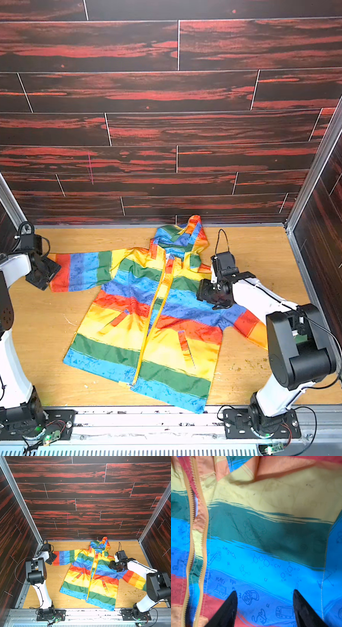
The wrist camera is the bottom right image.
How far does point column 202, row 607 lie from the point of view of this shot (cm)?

Around 19.8 centimeters

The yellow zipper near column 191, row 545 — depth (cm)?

Around 19.1 centimeters

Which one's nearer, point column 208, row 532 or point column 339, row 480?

Point column 339, row 480

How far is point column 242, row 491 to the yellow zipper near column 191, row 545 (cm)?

Around 14.0 centimeters

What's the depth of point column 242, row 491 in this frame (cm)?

Around 13.6 centimeters

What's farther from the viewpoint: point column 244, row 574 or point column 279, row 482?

Point column 244, row 574

